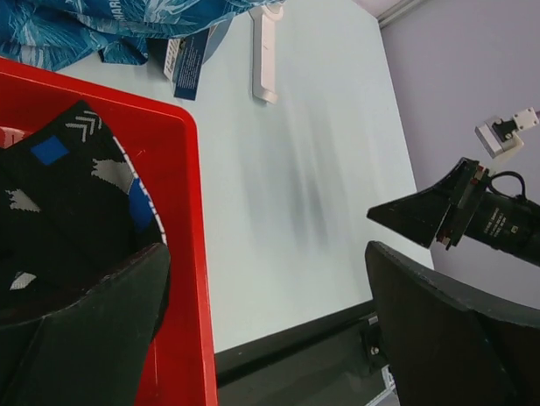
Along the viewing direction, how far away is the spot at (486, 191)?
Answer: 0.365m
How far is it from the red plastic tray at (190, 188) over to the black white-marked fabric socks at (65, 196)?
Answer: 0.104m
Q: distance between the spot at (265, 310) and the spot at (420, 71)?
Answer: 0.794m
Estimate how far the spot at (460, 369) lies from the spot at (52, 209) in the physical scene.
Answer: 0.294m
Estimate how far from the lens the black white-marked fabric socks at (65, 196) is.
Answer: 0.272m
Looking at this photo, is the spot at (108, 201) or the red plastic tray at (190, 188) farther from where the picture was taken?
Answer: the red plastic tray at (190, 188)
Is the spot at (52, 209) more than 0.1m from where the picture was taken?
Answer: yes
